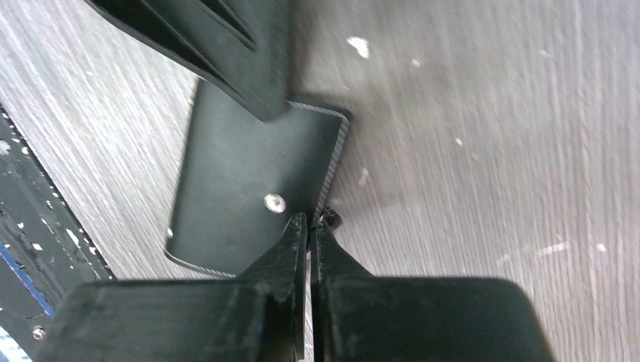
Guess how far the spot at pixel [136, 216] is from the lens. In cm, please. About 19.6 cm
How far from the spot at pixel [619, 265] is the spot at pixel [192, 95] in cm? About 25.0 cm
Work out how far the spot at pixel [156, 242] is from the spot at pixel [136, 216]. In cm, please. About 2.0 cm
